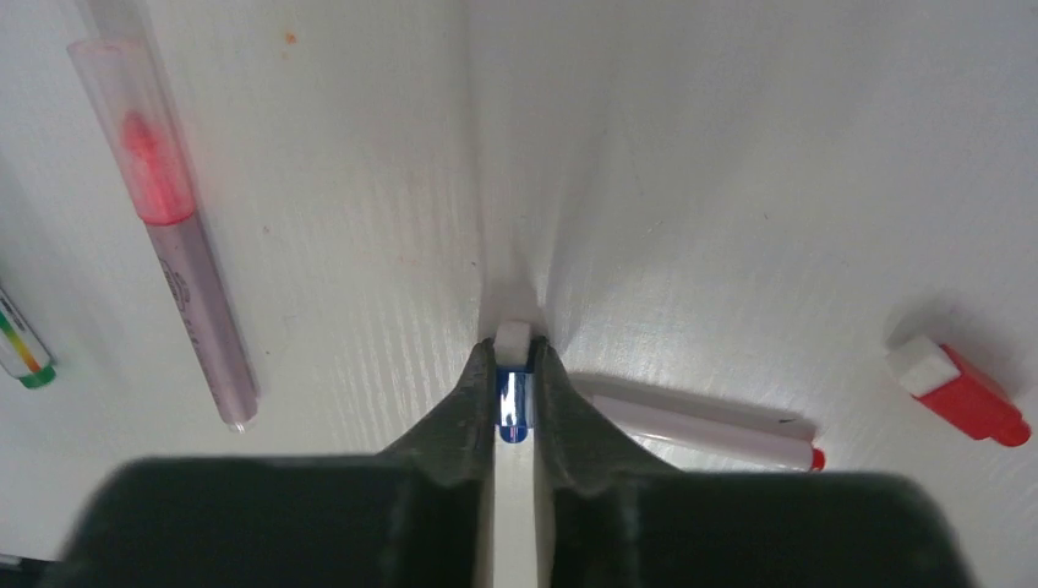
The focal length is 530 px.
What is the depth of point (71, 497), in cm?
23.9
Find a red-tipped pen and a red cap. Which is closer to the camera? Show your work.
Red-tipped pen: pixel (716, 431), depth ≈ 16.1 cm
Red cap: pixel (967, 395), depth ≈ 12.7 cm
Depths: 12.7 < 16.1
Answer: red cap
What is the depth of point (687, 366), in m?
0.146
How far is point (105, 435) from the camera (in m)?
0.204
